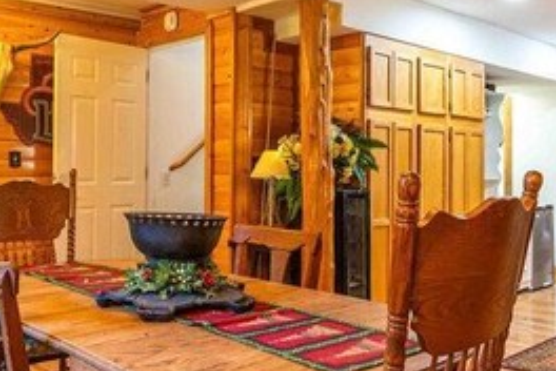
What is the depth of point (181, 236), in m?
1.915
